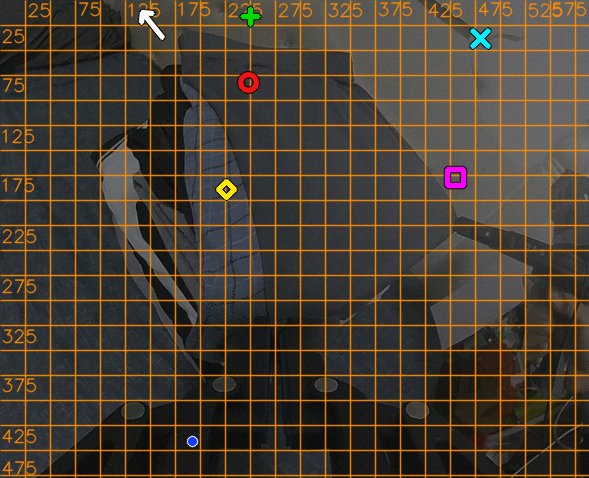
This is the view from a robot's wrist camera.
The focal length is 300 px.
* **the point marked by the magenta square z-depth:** 45.5 cm
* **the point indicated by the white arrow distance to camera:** 58.9 cm
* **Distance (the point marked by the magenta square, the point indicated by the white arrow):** 90.4 cm
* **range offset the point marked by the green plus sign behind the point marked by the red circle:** 28.9 cm
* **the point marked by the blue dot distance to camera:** 5.2 cm
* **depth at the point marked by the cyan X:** 32.2 cm
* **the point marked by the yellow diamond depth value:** 13.3 cm
